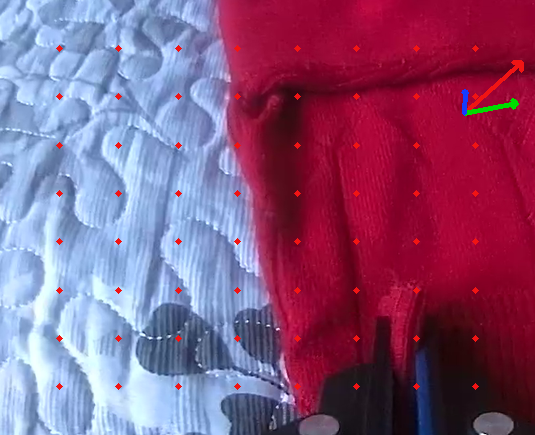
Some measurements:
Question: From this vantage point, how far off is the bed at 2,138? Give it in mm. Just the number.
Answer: 175

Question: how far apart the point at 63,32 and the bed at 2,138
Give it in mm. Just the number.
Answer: 60

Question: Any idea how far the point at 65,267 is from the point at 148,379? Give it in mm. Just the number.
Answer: 45

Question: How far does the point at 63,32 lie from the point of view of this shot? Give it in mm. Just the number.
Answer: 203

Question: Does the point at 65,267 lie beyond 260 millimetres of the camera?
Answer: No.

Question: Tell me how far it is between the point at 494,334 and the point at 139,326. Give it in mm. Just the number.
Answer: 100

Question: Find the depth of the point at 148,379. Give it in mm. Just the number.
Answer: 130

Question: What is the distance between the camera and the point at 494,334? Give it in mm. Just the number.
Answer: 121

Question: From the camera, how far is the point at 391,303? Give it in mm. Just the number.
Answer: 125

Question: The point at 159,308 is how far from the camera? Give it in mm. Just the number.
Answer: 140

